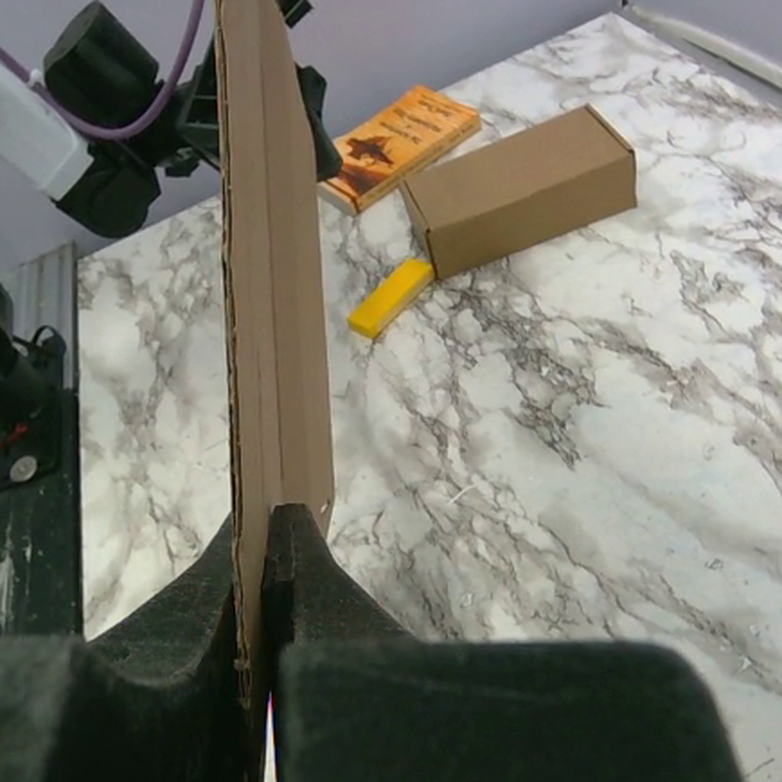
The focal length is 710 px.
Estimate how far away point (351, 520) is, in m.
0.514
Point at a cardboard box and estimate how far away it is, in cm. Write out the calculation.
Position in the image: (561, 173)
Edge pixels: (414, 231), (632, 147)
Span in pixels = √((632 − 414)² + (231 − 147)²) = 234 px
Real span ≈ 18.8 cm
Distance from the camera = focal length × real span / span in pixels = 710 × 18.8 / 234 = 57.0 cm
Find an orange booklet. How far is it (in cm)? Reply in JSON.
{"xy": [426, 123], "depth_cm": 76.2}
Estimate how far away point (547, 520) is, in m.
0.462
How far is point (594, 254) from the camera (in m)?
0.591
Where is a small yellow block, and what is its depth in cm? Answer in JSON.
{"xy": [410, 279], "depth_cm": 62.7}
